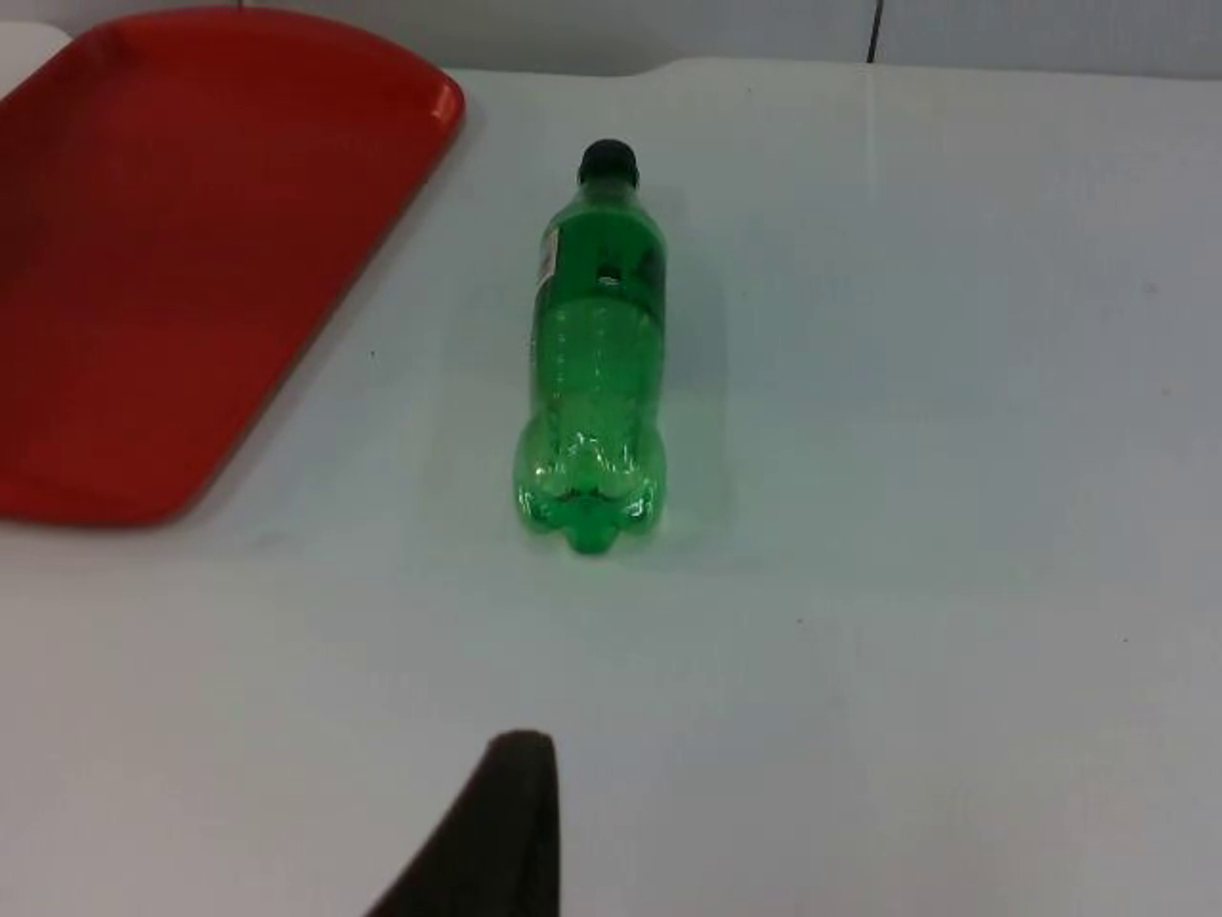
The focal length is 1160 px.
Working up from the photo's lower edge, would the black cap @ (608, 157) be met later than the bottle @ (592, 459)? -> yes
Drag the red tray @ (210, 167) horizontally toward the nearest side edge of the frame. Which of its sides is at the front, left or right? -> left
